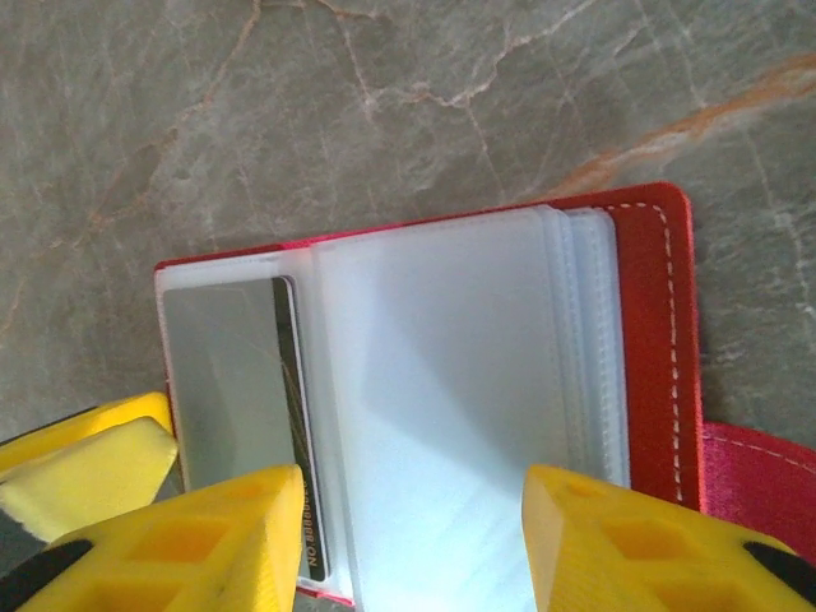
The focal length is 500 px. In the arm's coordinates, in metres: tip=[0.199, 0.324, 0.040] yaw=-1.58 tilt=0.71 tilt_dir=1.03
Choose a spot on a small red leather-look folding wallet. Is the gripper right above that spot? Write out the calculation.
Small red leather-look folding wallet: pixel (423, 360)
Going straight down, the gripper lands at: (450, 466)
Offset right in the picture ≈ -0.005 m
Offset up in the picture ≈ 0.022 m
Picture right, in the arm's axes = (cos(yaw), sin(yaw)) = (cos(-1.58), sin(-1.58)) = (-0.009, -1.000)
Picture up, in the arm's axes = (-sin(yaw), cos(yaw)) = (1.000, -0.009)
Move = offset right × picture right + offset up × picture up = -0.005 × (-0.009, -1.000) + 0.022 × (1.000, -0.009) = (0.022, 0.005) m
Goal = tip + move = (0.199, 0.324) + (0.022, 0.005) = (0.221, 0.329) m
Length of the move = √(0.022² + 0.005²) = 0.023 m
Lined up (within 0.02 m)? 0.023 ≥ 0.02, so no
